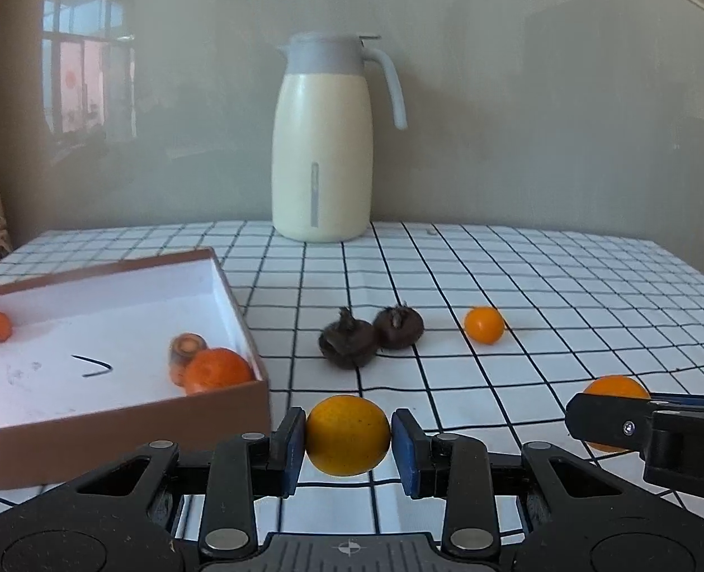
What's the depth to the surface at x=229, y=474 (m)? 0.079
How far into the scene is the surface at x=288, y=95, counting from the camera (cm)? 46.6
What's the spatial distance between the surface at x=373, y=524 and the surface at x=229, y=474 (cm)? 12.7
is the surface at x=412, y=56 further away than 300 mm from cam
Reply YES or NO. YES
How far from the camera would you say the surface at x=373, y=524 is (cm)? 17.6
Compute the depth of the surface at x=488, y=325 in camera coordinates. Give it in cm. 31.6
